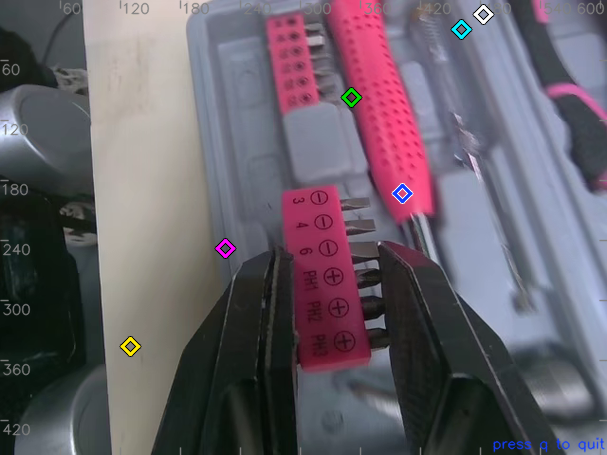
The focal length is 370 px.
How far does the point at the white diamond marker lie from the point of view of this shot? approximately 14.8 centimetres
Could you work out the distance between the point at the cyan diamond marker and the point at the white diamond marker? approximately 1.3 centimetres
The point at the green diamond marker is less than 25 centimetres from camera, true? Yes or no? yes
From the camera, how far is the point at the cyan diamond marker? approximately 14.5 centimetres
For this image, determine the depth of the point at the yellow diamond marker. approximately 13.4 centimetres
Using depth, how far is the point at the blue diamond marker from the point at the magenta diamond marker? approximately 6.4 centimetres
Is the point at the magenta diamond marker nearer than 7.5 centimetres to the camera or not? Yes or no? no
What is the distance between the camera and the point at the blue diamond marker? approximately 12.7 centimetres
